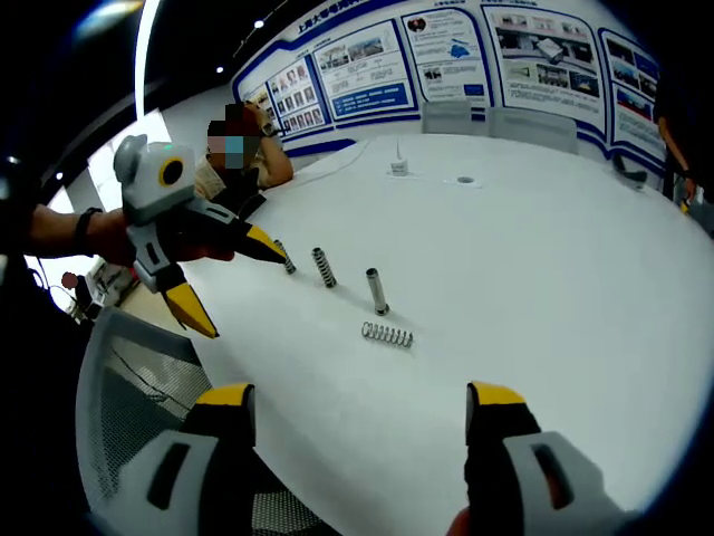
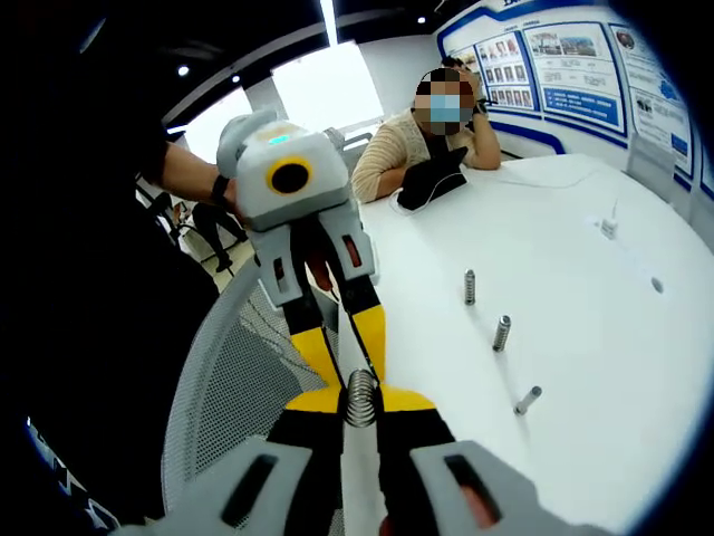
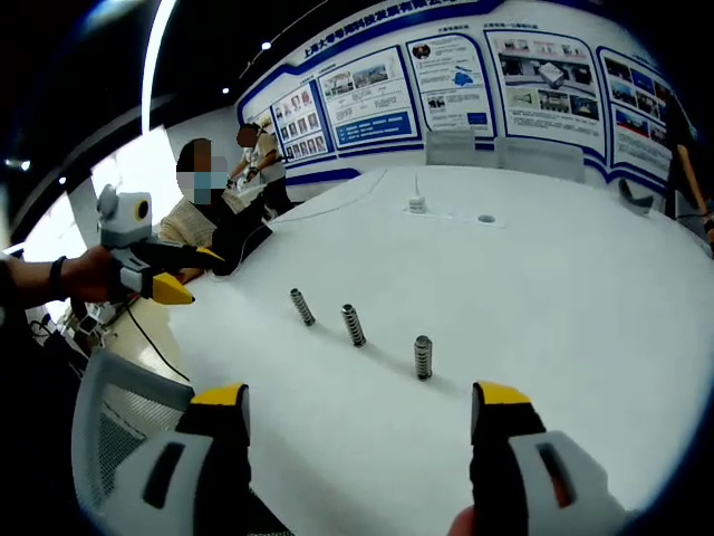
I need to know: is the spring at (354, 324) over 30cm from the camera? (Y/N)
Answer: N
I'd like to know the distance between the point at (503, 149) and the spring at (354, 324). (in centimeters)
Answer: Around 101.9cm
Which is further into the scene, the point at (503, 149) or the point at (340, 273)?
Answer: The point at (503, 149)
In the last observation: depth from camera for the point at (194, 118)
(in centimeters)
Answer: Around 280.7cm
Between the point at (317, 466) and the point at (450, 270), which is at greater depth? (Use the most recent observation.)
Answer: The point at (450, 270)
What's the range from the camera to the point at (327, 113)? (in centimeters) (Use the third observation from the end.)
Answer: Around 246.8cm
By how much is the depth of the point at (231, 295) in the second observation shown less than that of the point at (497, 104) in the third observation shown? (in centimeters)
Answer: 104.3cm
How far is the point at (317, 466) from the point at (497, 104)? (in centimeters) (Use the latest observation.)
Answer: Around 229.3cm
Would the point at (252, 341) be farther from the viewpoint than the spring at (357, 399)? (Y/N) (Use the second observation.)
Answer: Y
